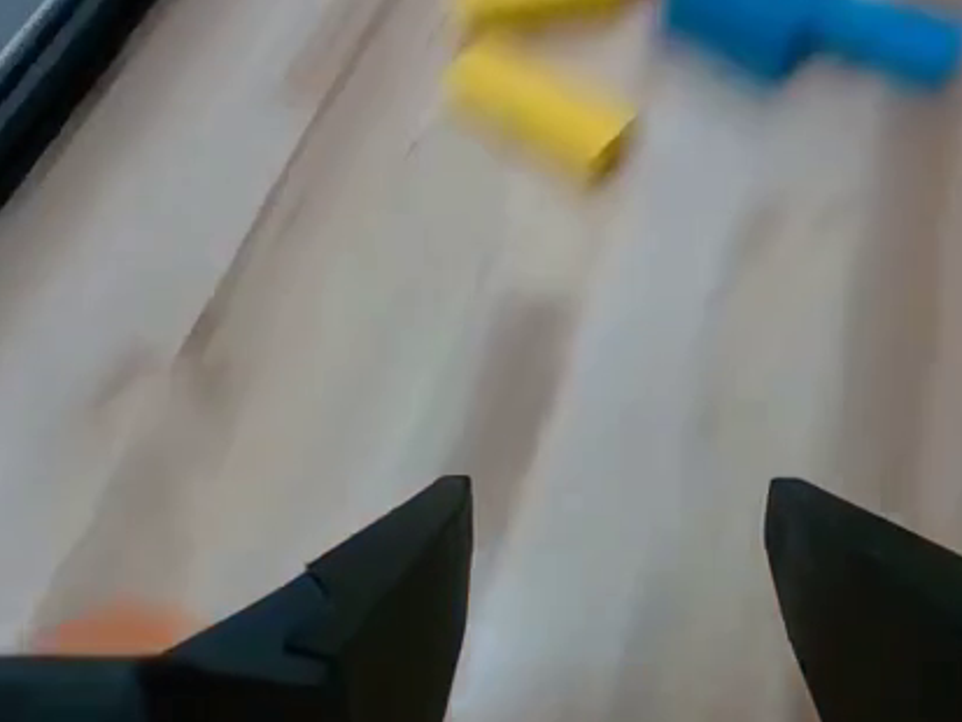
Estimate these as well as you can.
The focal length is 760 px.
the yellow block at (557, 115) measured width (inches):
1
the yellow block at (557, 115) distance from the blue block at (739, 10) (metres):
0.09
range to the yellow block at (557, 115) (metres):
0.29
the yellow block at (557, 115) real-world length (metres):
0.08
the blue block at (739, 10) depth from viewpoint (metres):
0.30
